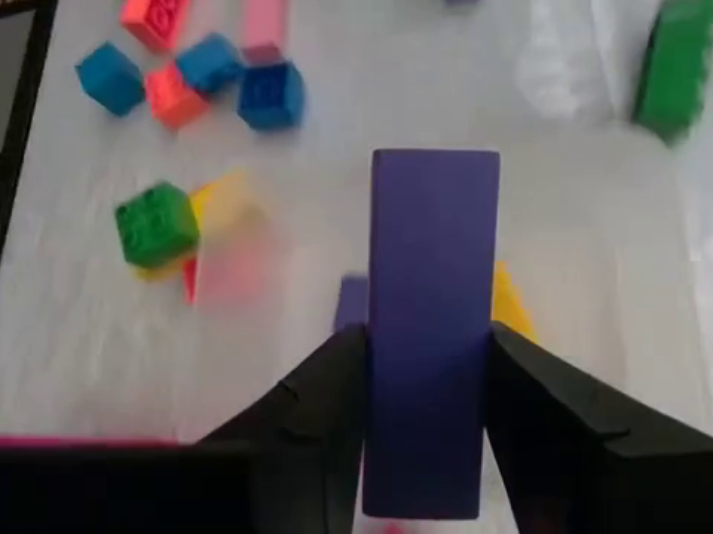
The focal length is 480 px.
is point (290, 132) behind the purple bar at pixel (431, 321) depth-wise yes
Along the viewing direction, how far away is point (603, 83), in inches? roughly 9.7 in
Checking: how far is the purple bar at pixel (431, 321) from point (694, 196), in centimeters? roughly 19.6 cm
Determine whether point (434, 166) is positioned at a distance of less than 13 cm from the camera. yes
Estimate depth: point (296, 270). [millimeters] roughly 271 mm
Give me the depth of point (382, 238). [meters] roughly 0.092 m
